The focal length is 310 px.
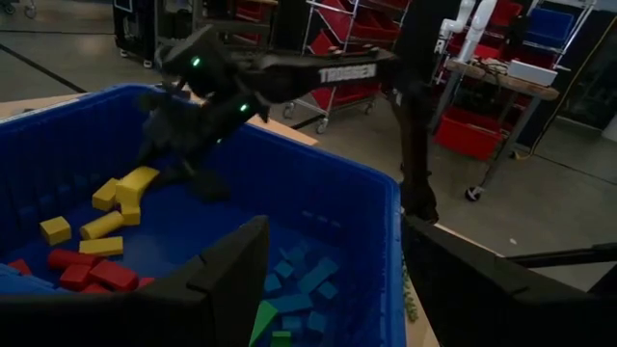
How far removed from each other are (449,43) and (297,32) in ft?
7.128

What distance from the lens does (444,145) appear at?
260.0cm

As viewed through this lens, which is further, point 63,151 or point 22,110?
point 22,110

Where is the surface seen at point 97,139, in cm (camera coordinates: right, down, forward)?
(-38.8, -6.8, 56.4)

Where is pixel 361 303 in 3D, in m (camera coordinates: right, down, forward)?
(0.072, 0.181, 0.444)

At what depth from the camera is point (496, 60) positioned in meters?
2.404

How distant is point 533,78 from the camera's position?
2.116 m

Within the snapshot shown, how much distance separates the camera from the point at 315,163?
602 mm

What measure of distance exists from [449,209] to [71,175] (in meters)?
2.393

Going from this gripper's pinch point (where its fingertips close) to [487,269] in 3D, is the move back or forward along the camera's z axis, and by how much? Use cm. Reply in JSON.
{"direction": "back", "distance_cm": 4.1}

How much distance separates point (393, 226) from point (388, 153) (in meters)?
2.561

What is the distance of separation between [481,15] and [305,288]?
229.7cm

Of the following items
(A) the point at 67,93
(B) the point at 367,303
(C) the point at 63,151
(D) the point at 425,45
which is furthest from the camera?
(D) the point at 425,45

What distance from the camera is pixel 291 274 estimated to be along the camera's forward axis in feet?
1.869

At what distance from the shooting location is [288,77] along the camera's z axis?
43.7 centimetres

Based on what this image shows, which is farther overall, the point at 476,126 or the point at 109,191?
the point at 476,126

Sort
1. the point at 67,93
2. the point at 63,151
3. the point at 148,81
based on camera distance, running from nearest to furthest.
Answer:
the point at 63,151 < the point at 67,93 < the point at 148,81

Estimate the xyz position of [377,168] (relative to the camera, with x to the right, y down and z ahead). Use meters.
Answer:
(0.563, -0.068, 2.630)

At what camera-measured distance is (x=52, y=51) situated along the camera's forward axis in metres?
3.160

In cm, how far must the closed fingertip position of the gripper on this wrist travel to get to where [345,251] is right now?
56.1

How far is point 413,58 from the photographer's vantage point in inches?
152.68

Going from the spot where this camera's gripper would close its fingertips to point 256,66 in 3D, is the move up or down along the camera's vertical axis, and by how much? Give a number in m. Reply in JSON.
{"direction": "up", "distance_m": 0.171}

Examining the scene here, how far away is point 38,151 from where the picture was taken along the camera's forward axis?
1.505 ft

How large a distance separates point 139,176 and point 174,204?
0.092 metres

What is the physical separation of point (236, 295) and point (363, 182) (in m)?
0.535

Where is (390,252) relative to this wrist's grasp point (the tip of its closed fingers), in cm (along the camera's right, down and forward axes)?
(9.6, 8.0, 30.0)

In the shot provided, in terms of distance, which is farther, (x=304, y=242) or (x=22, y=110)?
(x=22, y=110)
